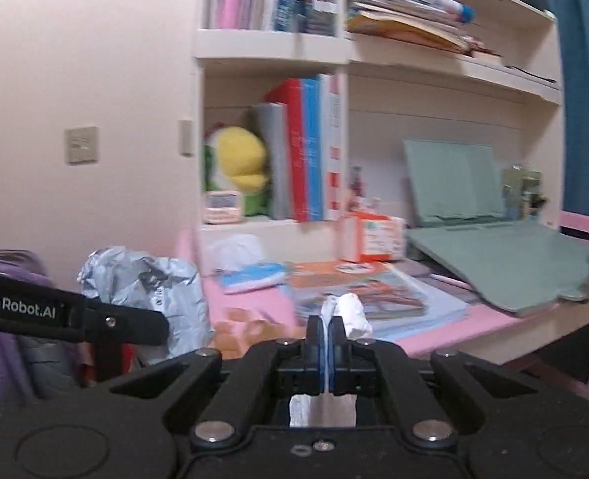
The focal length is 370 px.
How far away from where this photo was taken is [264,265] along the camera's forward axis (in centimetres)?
66.1

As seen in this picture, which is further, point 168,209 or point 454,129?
point 454,129

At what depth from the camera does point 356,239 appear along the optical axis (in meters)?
0.705

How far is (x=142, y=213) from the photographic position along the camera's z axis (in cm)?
85.0

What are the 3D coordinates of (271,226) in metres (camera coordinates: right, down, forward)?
(-0.044, -0.026, 0.724)

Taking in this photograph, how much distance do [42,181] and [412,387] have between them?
970 mm

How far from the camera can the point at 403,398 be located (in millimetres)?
67

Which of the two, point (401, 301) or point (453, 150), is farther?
point (453, 150)

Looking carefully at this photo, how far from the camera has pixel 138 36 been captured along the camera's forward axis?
756 millimetres

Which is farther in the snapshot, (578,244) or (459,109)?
(459,109)

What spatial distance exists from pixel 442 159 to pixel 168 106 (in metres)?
0.704

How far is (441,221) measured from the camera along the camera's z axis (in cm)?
85.6

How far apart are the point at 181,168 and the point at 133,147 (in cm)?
13.3

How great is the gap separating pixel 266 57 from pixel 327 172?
0.843 ft

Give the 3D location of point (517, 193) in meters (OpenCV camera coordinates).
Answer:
(0.701, -0.145, 1.015)

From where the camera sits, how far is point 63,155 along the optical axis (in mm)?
766

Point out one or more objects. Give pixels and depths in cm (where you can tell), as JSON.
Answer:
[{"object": "shelf", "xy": [273, 48], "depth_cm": 64.7}, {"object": "white tissue", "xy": [350, 314]}, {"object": "pink desk", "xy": [438, 337], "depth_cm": 44.5}]

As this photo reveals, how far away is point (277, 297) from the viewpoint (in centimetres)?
59.9
